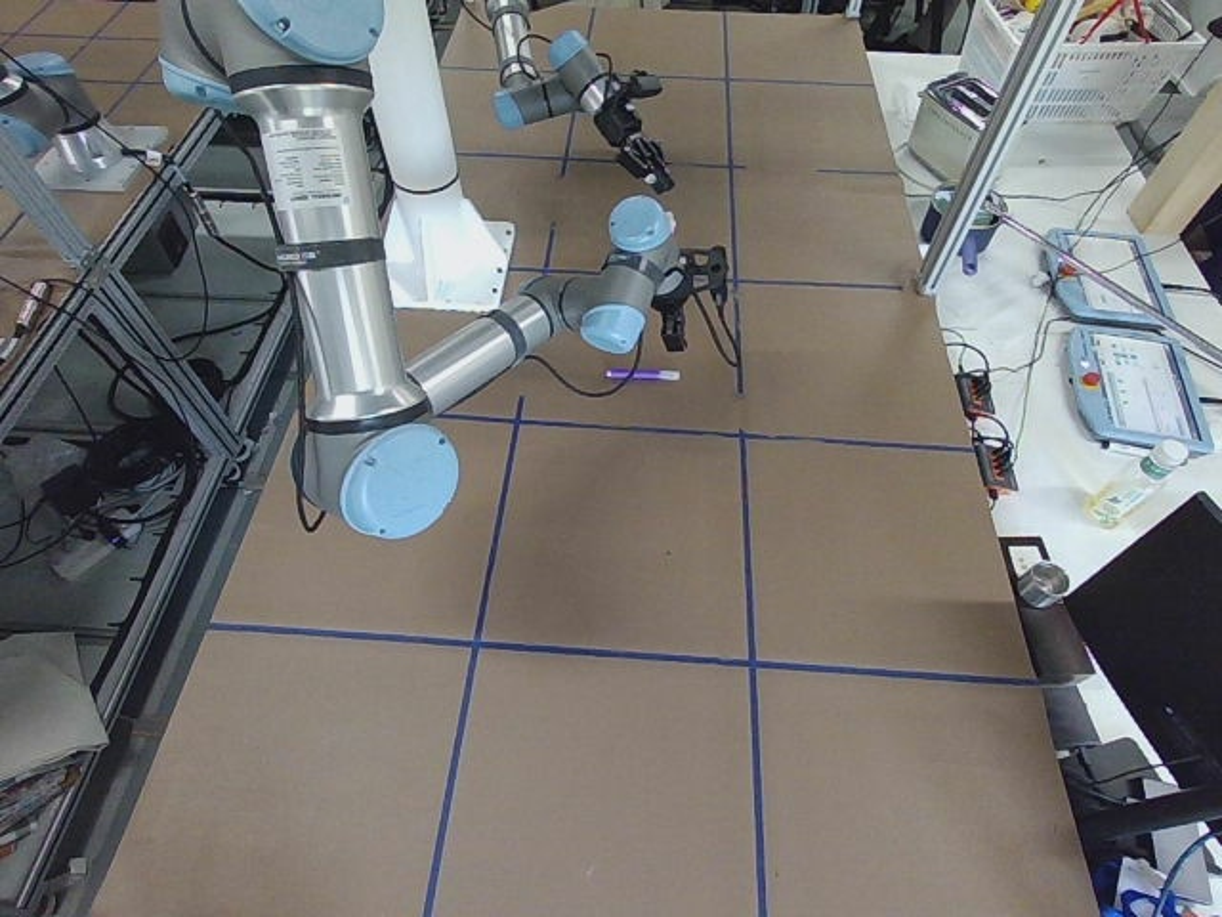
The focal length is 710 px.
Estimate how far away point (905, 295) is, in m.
1.440
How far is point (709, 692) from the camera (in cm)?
98.3
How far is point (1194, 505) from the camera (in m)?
0.779
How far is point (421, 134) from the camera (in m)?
1.188
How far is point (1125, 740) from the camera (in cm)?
104.1
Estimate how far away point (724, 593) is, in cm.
106.9
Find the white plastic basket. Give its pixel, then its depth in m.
(1117, 60), 1.848 m
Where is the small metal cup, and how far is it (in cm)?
(1043, 585), 108.5 cm
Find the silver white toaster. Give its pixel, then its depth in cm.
(953, 111), 175.5 cm
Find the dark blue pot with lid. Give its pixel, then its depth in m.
(982, 237), 1.642 m
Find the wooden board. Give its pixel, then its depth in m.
(1186, 172), 1.599 m
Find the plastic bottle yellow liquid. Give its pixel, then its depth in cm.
(1112, 501), 121.2 cm
